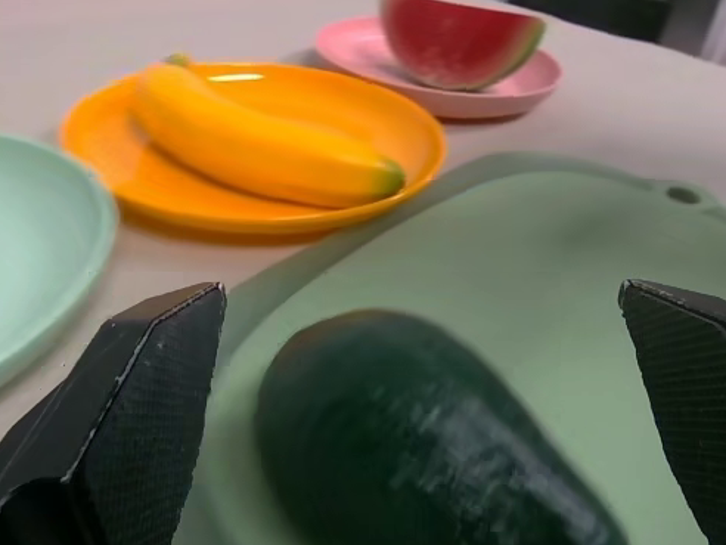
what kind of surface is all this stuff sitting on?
it's all on a pale, light-coloured tabletop.
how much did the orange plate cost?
can't tell from the photo
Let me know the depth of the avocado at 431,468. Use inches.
4.2 inches.
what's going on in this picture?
a gripper's two dark fingers are on either side of a dark green avocado-like item on a green board, with a banana on an orange plate, a watermelon piece on a pink plate and a mint green dish around it.
